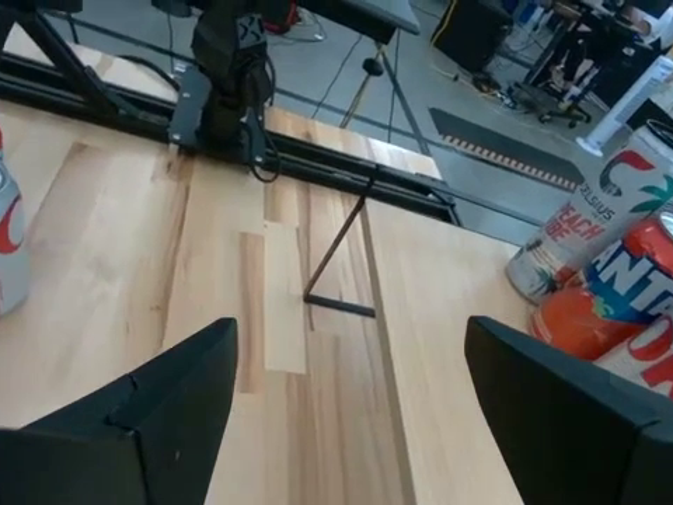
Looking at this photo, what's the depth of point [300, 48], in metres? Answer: That's 3.174 metres.
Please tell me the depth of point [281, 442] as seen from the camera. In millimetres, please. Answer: About 374 millimetres.
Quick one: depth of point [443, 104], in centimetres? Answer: Looks like 350.3 centimetres.
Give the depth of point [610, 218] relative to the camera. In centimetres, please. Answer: Close to 34.0 centimetres.
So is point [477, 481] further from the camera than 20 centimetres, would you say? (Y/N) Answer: Y.
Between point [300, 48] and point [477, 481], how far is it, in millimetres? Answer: The distance is about 3321 millimetres.
